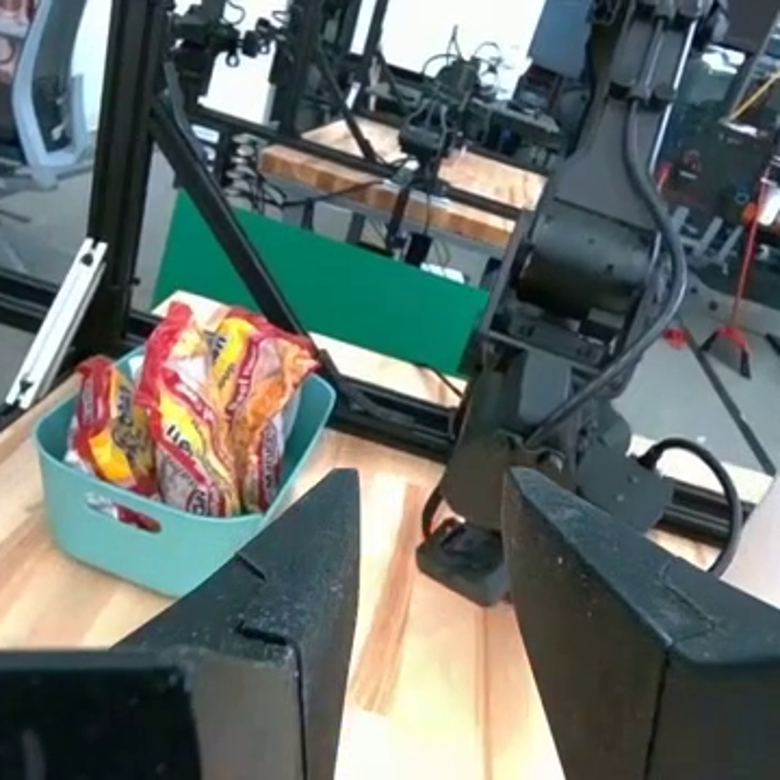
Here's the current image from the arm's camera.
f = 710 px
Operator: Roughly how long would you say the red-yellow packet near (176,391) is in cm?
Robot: 12.2 cm
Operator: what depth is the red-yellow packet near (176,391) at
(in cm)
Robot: 41.1 cm
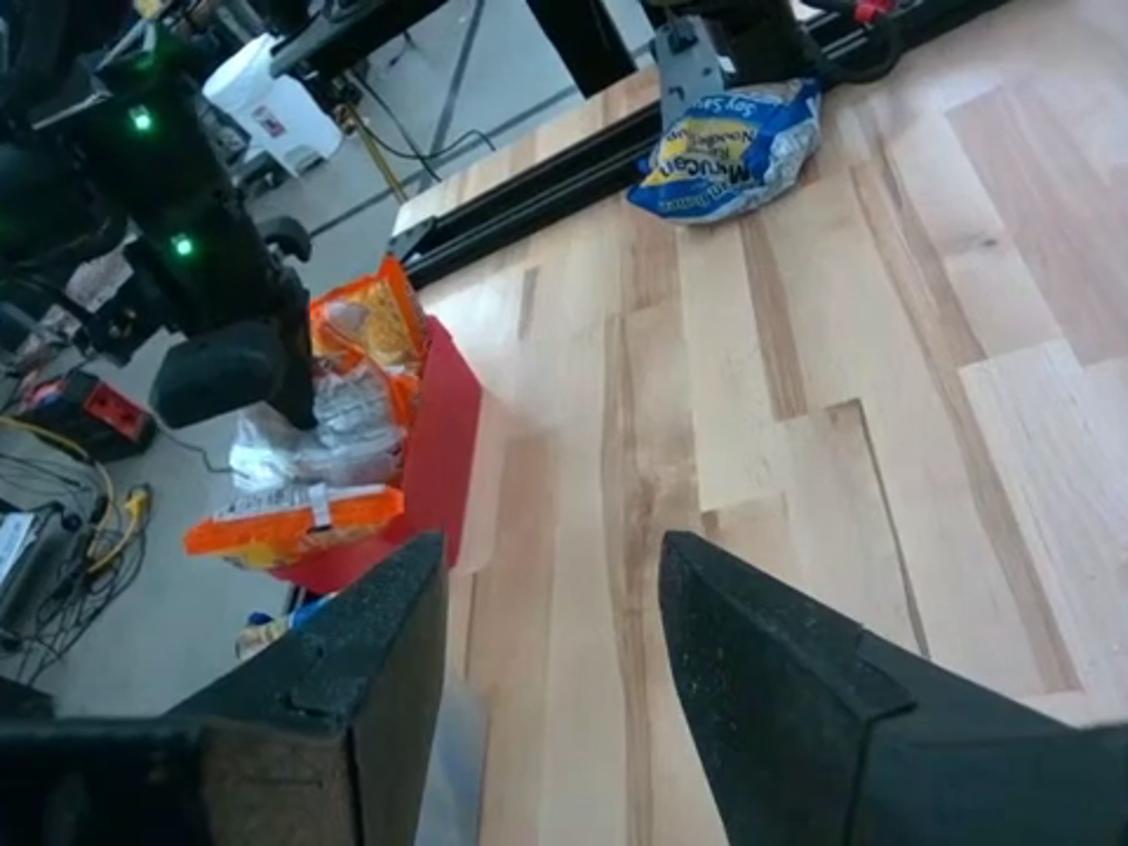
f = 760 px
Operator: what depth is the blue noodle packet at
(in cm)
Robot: 51.5 cm
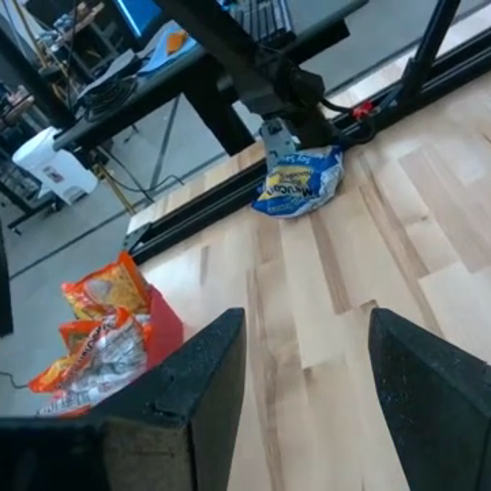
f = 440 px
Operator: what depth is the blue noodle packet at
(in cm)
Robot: 59.4 cm
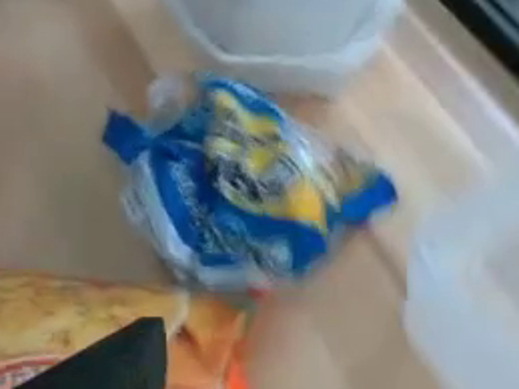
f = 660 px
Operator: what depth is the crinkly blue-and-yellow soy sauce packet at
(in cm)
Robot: 24.5 cm
